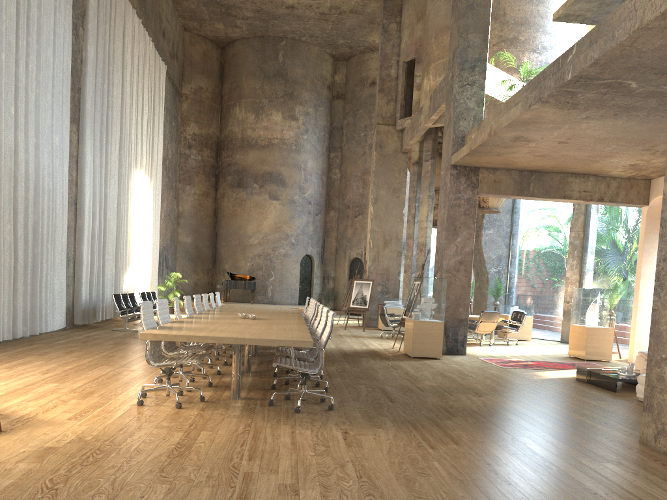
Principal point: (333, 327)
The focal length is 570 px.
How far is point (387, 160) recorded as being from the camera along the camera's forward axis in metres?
18.3

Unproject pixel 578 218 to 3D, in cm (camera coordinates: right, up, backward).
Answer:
(697, 310, -1627)

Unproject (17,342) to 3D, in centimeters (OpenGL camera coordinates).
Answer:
(-554, -26, -1002)

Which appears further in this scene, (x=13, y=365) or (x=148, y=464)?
(x=13, y=365)

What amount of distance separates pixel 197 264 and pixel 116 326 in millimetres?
11546

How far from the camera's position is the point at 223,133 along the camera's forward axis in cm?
2542

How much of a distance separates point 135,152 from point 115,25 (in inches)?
134

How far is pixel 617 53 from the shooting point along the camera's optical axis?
19.5ft

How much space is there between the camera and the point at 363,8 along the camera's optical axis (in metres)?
21.1

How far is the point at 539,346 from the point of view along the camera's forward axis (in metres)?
15.2

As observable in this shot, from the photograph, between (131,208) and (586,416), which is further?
(131,208)

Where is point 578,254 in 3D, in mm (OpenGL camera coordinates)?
(6974, 2062, -16277)

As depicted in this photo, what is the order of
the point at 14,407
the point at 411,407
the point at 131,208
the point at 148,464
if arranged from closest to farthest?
1. the point at 148,464
2. the point at 14,407
3. the point at 411,407
4. the point at 131,208

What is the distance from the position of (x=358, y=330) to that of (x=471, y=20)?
8703mm

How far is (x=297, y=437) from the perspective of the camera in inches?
189

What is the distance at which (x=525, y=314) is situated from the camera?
48.9ft

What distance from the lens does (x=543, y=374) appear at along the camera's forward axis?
9.67m

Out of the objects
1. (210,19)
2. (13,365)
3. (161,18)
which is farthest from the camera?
(210,19)

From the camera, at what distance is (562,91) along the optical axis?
711cm

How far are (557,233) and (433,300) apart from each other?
11.3m

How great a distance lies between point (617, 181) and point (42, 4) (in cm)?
1152

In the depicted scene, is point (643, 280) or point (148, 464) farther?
point (643, 280)

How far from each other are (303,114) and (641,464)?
74.8ft
